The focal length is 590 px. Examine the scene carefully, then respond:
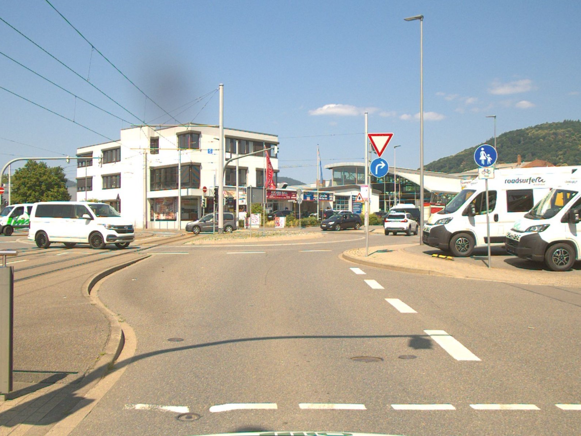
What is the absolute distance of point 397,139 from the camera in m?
18.6

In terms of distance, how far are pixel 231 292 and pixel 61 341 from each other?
17.4ft

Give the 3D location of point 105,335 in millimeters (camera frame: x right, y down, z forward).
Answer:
(-2163, 1303, 6800)

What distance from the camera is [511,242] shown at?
1707cm

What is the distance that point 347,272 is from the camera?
1536 centimetres

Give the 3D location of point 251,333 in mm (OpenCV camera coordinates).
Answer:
(-511, 1420, 7590)

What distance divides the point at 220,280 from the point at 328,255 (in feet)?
25.9

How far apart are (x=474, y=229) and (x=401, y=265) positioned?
12.0ft

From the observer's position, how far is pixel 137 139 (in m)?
72.1

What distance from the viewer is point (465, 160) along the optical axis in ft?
53.8

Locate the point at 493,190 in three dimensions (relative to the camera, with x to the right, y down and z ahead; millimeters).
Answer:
(6232, -797, 18177)

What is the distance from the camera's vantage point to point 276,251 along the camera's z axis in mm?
22857

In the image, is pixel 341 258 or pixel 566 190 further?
pixel 341 258

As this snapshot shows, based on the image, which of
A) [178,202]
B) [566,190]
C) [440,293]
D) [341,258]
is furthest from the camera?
[178,202]

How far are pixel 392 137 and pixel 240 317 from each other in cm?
1154

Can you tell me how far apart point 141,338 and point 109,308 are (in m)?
2.68

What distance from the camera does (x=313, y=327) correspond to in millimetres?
7977

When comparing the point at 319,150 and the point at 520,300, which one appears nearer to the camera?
the point at 520,300

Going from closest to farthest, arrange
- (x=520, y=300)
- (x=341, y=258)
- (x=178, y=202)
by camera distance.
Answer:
(x=520, y=300) → (x=341, y=258) → (x=178, y=202)

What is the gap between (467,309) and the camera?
9705 mm

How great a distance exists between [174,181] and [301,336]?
68.0 m

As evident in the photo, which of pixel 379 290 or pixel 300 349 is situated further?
pixel 379 290

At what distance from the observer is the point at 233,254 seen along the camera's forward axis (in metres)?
21.5
